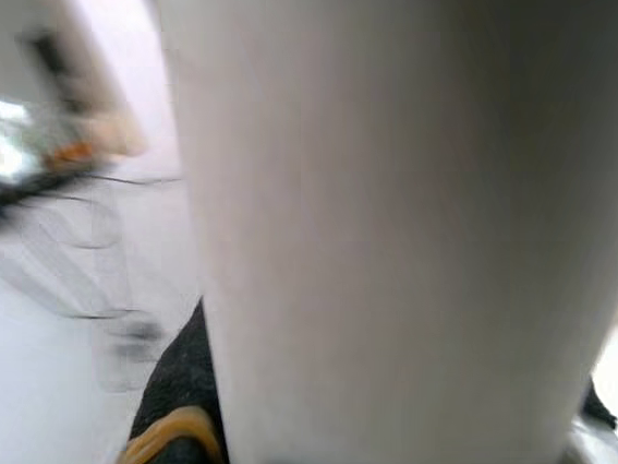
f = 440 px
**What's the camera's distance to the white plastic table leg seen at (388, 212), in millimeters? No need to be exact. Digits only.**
60

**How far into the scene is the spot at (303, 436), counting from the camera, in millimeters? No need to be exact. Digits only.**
70

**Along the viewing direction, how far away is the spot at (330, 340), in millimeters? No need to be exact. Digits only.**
65

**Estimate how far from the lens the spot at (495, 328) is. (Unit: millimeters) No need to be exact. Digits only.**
61

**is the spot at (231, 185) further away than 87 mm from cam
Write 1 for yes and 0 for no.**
0

